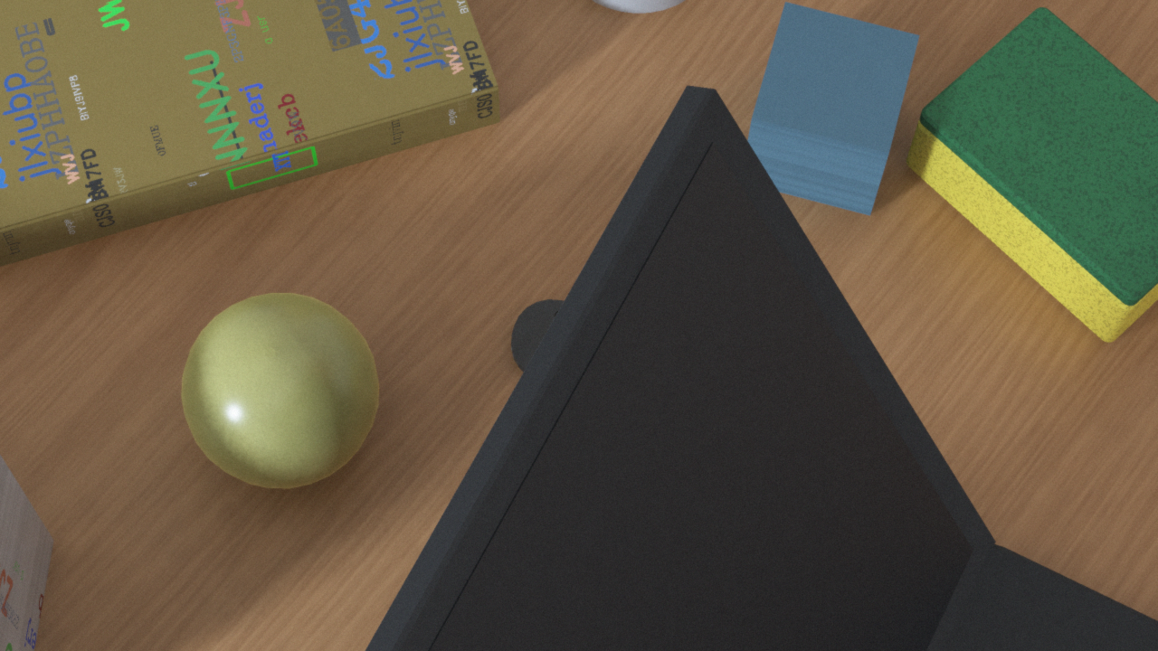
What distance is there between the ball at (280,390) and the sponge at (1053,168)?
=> 24.1 centimetres
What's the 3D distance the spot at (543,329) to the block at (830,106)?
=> 11.0 centimetres
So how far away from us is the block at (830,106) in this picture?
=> 68.8 centimetres
